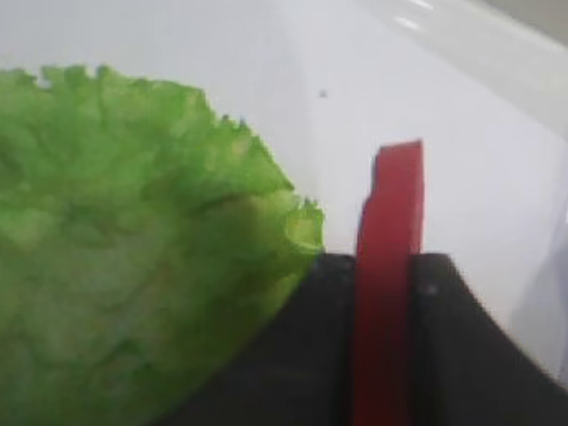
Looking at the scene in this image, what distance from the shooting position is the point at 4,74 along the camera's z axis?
0.184m

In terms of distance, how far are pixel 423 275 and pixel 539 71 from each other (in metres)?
0.177

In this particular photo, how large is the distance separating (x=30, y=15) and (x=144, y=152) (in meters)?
0.048

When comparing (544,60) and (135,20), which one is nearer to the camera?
(135,20)

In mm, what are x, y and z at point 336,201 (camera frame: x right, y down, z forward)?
(15, -3, 236)

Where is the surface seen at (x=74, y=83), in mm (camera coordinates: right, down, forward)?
(-46, -29, 186)

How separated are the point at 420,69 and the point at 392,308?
0.148m

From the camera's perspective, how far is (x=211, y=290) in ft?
0.662

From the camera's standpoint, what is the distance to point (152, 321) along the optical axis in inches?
7.75

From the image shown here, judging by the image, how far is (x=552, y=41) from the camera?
0.869 ft

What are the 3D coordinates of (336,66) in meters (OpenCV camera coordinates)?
(0.015, -0.044, 0.237)

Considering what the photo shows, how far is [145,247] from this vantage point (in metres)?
0.197

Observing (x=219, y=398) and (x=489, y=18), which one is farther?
(x=489, y=18)

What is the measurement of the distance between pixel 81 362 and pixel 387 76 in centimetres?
11.9

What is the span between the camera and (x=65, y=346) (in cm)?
19.0

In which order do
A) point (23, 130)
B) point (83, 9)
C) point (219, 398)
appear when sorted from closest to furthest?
point (219, 398) < point (23, 130) < point (83, 9)

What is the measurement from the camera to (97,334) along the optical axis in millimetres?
192

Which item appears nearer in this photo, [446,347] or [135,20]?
[446,347]

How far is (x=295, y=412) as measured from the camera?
7.7 centimetres

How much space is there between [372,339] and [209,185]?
97 millimetres

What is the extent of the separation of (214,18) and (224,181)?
0.051 metres

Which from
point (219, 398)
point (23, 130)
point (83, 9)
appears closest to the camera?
point (219, 398)

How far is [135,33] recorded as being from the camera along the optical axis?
217 mm
